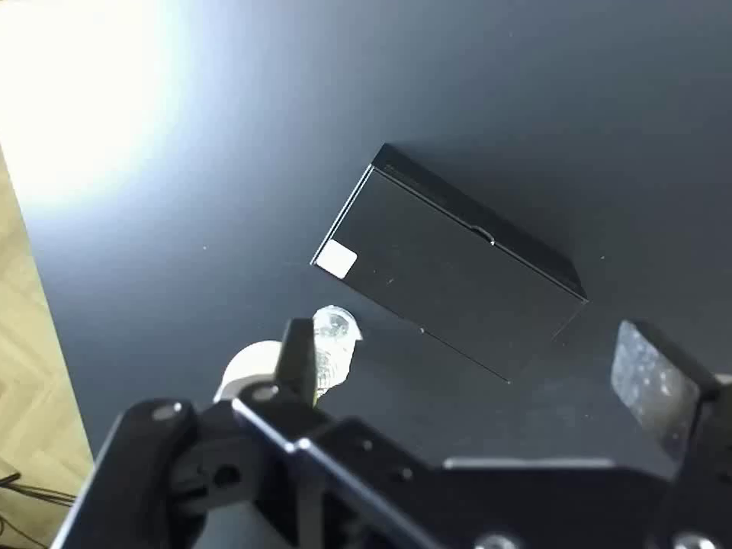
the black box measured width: 11.6 centimetres
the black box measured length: 19.9 centimetres
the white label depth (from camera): 45.8 centimetres
